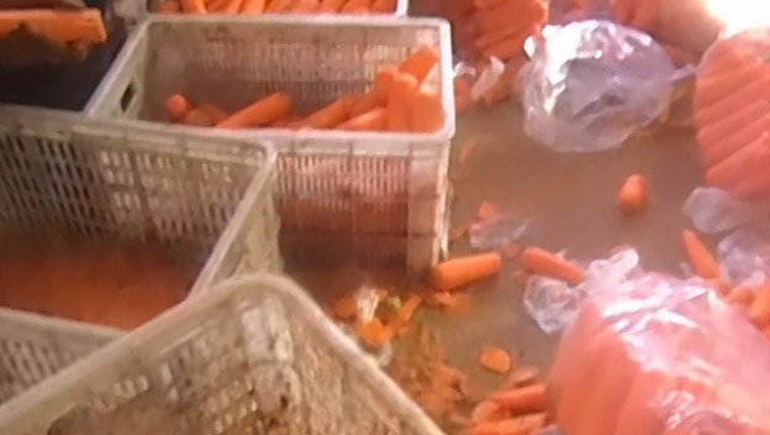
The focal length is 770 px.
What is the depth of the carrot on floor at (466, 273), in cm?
113.7
